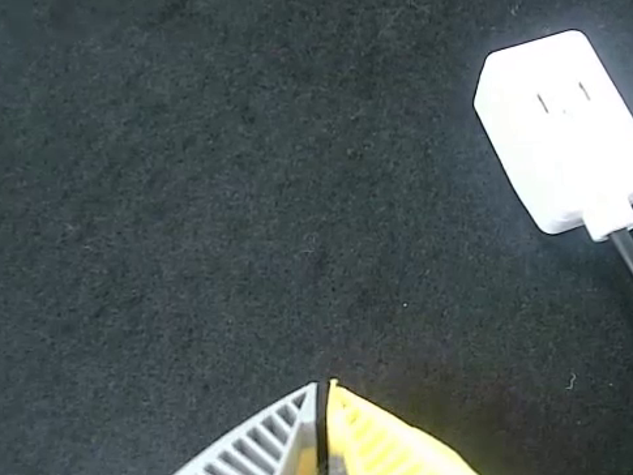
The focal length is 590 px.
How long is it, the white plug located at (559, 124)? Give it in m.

0.055 m.

